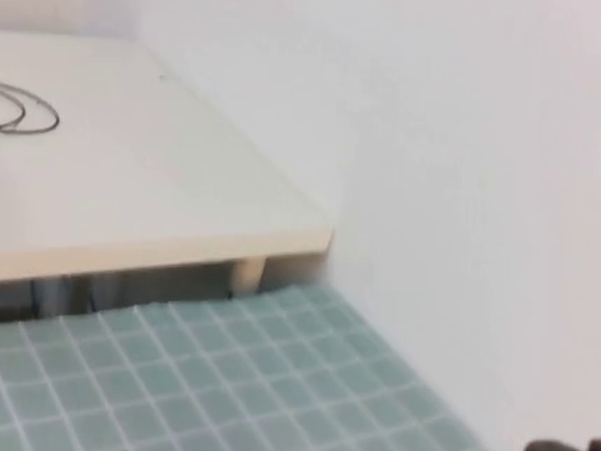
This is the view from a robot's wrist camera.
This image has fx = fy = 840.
In the depth comparison of the white desk at (x=79, y=186) and the surface at (x=489, y=10), the closer one is the surface at (x=489, y=10).
In the comparison between the surface at (x=205, y=178) and the surface at (x=422, y=174), the closer to the camera is the surface at (x=422, y=174).
Going straight from the surface at (x=339, y=4) to the surface at (x=205, y=178) covers 23.5 cm.
The distance from the camera to the surface at (x=194, y=258) is 84.8 cm.
Ranking the surface at (x=492, y=251) and the surface at (x=339, y=4) by depth, the farther comes out as the surface at (x=339, y=4).
From the viewpoint of this photo, the surface at (x=129, y=342) is 78.8 cm away.
The actual distance between the surface at (x=422, y=174) and the white desk at (x=79, y=186) is close to 34.5 cm.
The distance from the surface at (x=129, y=342) to the surface at (x=194, y=258) is 11.2 cm.
